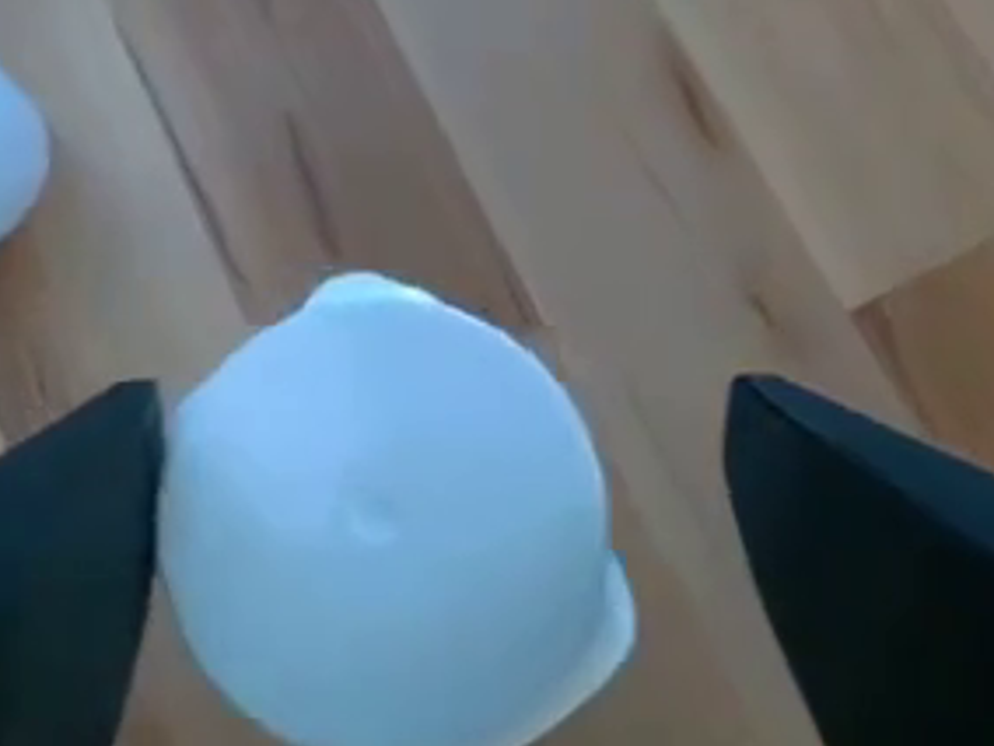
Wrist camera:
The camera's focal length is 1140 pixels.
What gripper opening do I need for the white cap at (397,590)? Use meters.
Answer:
0.039 metres
